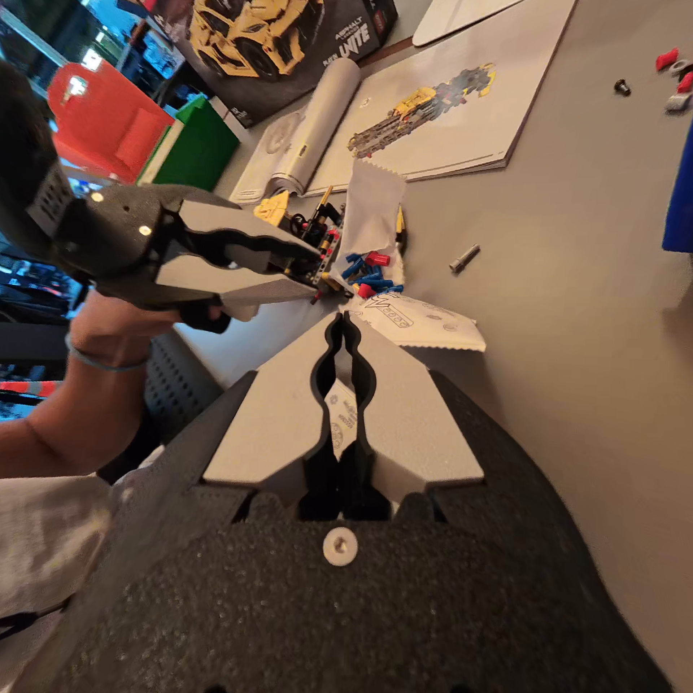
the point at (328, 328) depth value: 4.7 inches
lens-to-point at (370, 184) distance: 7.3 inches
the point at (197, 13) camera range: 18.6 inches
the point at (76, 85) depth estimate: 34.7 inches
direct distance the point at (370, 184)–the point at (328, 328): 4.7 inches
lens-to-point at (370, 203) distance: 7.5 inches
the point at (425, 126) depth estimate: 11.7 inches
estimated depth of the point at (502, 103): 9.8 inches
